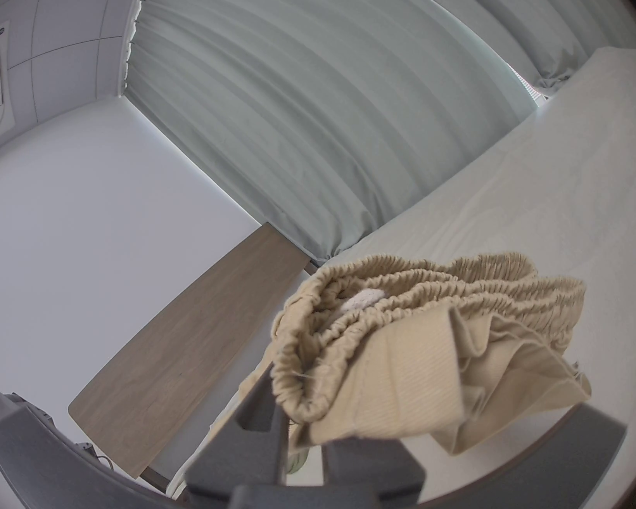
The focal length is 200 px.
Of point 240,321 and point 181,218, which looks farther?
point 181,218

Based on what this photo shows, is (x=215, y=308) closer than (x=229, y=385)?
No

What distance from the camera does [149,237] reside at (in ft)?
2.892

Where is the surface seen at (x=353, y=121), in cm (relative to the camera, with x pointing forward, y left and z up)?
(78.3, -16.5, 58.3)

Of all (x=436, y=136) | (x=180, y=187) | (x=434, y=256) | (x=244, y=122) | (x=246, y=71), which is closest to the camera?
(x=434, y=256)

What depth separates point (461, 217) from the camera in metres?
0.483

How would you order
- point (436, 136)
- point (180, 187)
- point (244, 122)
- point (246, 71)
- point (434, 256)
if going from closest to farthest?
point (434, 256) < point (436, 136) < point (246, 71) < point (244, 122) < point (180, 187)

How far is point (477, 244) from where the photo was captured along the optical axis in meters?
0.368

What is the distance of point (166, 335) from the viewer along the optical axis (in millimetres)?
698

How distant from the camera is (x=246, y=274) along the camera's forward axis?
1057 millimetres

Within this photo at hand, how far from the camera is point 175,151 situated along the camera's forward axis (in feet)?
4.030

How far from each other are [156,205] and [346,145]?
114.8 cm

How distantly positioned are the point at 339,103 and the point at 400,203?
0.543m

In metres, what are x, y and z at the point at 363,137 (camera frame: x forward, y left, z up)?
(0.813, -0.209, 0.519)

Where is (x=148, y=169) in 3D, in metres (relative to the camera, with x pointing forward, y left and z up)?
(1.033, 1.161, 0.584)

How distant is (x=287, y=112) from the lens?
0.850 meters

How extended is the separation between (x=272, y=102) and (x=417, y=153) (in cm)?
73.1

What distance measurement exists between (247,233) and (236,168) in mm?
425

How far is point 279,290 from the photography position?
1118 mm

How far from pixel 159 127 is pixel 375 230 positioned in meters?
1.792

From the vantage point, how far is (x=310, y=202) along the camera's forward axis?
3.692ft

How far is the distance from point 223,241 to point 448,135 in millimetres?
1273

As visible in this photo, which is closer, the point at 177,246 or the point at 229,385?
the point at 229,385
